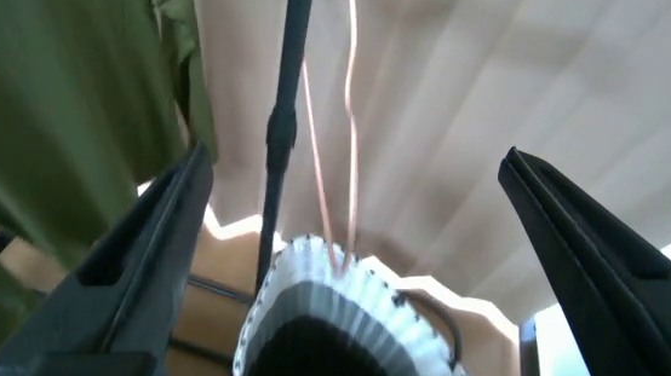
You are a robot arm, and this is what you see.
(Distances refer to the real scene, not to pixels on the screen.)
The distance separating point (300, 248) and point (257, 183) is roughly 322 mm.
Taking depth into account, point (502, 68) and point (221, 85) are 514 mm apart.
The 3D distance between point (663, 146) and point (497, 206) comes to 322 mm.
Between point (221, 85) and point (257, 183), the more distant from the lens is point (257, 183).
Point (300, 248) sits 768 mm from the camera.
From the viewpoint of this photo, point (663, 146) is 647 mm away.
From the lens, point (93, 177) is about 622 mm away.
